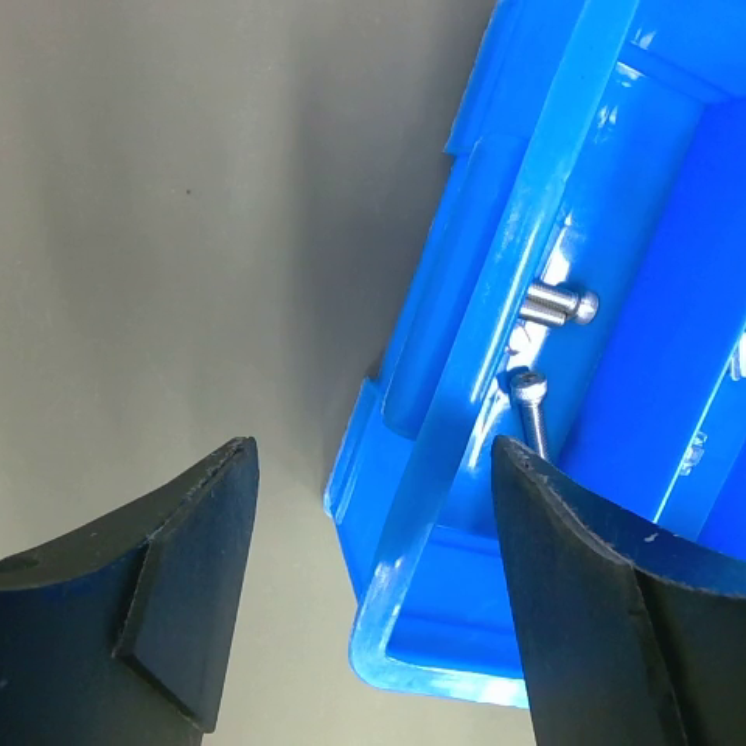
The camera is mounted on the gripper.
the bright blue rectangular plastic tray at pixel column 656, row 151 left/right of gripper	right
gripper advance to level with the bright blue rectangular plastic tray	11.5 centimeters
